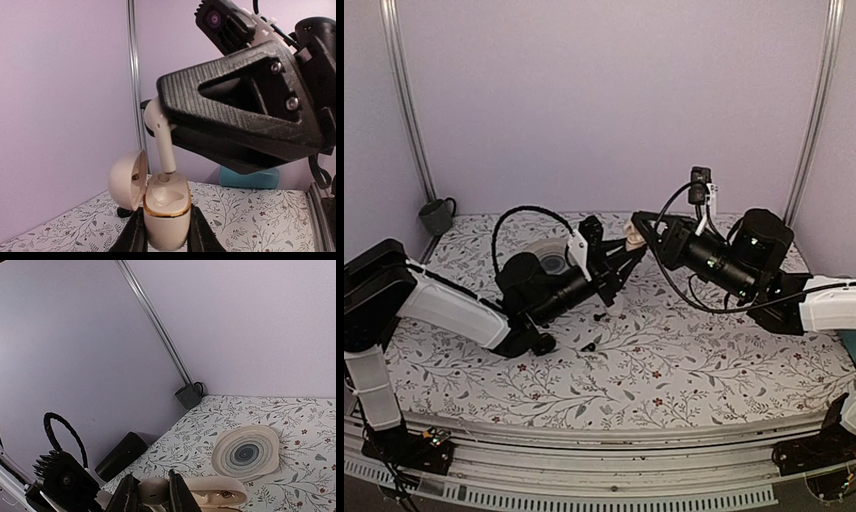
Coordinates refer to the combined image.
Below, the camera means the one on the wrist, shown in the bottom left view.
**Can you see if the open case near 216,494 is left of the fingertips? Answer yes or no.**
No.

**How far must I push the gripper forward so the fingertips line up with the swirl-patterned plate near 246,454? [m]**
Approx. 0.257 m.

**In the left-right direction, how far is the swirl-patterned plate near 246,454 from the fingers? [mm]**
Right: 243 mm.

